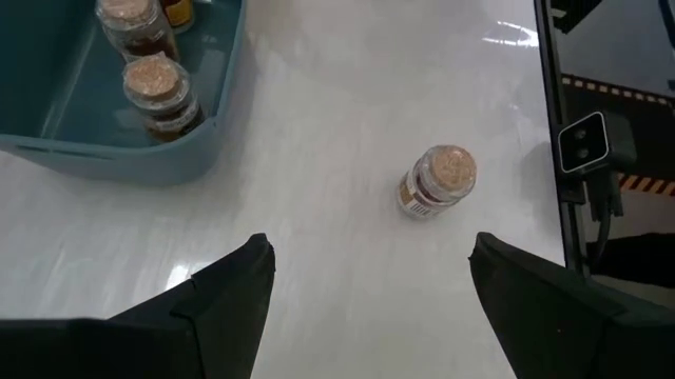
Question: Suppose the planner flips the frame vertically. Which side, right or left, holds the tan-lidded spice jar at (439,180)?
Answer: Right.

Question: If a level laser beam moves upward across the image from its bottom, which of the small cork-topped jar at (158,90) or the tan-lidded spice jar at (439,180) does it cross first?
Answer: The tan-lidded spice jar.

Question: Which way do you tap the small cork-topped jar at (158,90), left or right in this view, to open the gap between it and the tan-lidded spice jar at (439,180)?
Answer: Left.

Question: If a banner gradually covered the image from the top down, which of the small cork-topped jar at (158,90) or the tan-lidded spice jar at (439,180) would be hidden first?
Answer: The small cork-topped jar.

